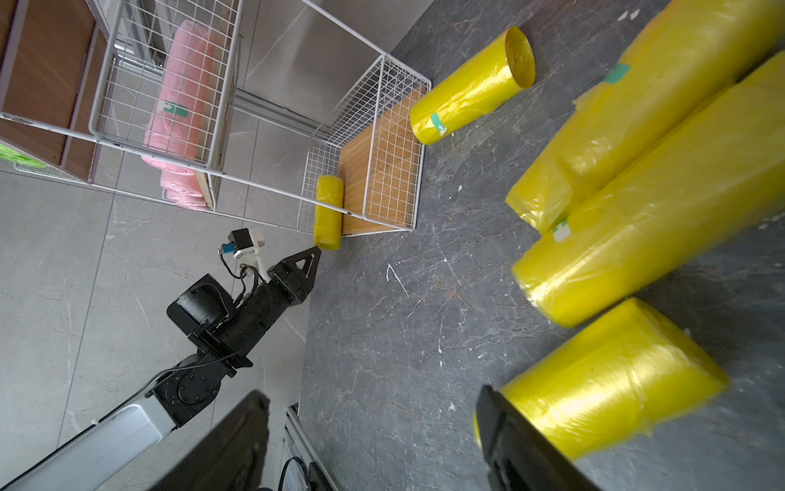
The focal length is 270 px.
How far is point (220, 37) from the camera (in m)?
0.261
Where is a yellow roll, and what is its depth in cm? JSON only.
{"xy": [497, 74], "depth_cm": 24.0}
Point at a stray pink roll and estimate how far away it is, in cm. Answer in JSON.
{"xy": [192, 52], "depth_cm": 27.1}
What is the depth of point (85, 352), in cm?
53.6
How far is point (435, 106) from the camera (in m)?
0.303
